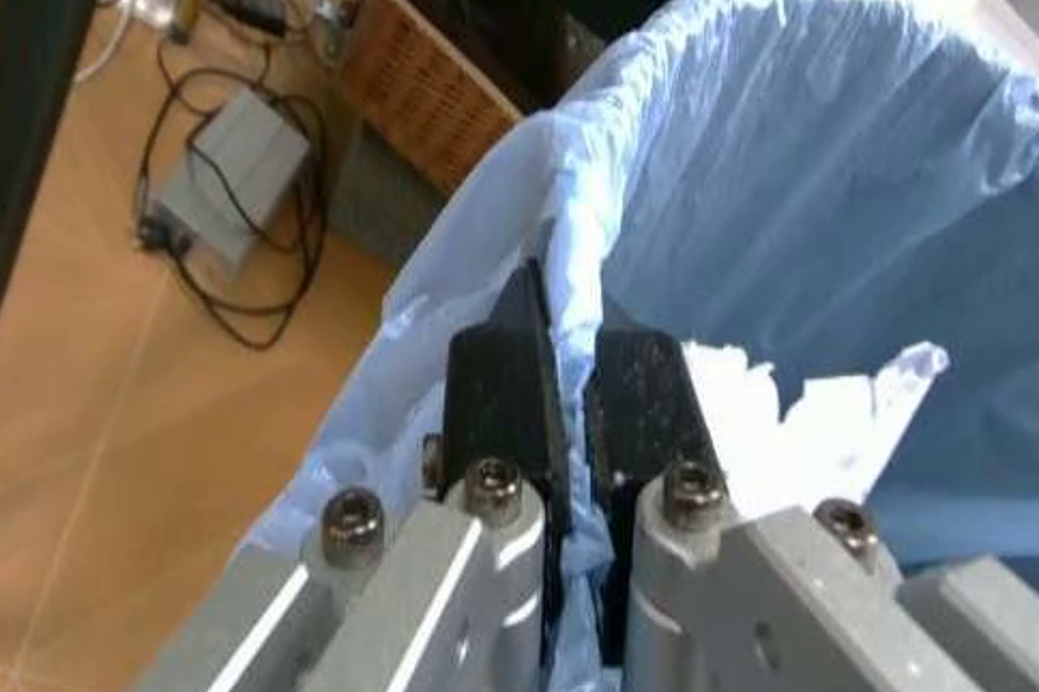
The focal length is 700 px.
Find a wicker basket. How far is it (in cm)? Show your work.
Position in the image: (411, 82)
Edges: (370, 124), (451, 48)
Size in the image = sqrt((451 - 370)^2 + (124 - 48)^2) = 111 px
True size: about 16.8 cm
Distance = focal length * true size / size in the image = 700 * 16.8 / 111 = 105.9 cm
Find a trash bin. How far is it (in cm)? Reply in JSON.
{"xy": [793, 173], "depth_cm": 21.7}
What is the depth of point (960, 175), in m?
0.207
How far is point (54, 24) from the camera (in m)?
0.364
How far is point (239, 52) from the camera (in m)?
1.208
